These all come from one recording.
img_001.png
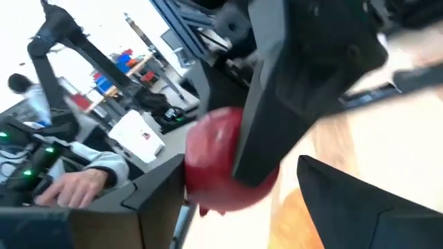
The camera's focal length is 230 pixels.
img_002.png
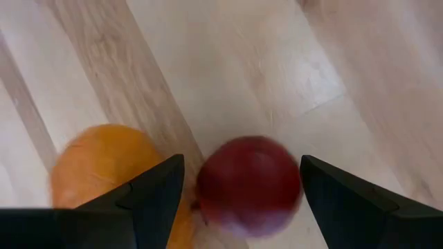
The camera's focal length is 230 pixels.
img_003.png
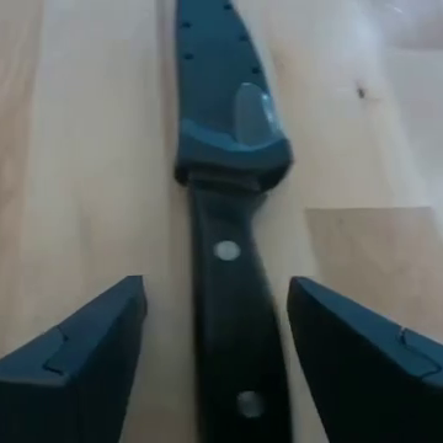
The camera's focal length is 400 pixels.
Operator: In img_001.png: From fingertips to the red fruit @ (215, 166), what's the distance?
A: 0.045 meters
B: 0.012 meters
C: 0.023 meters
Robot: C: 0.023 meters
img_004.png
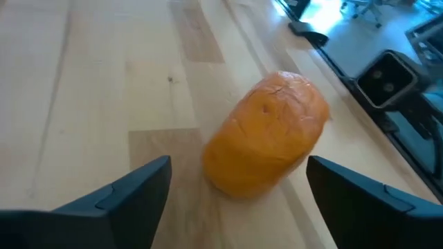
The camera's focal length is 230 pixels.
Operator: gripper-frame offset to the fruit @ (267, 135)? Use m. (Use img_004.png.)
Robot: right by 0.010 meters; up by 0.017 meters; back by 0.003 meters
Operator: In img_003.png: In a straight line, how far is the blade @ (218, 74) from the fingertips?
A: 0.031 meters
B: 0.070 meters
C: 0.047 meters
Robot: B: 0.070 meters
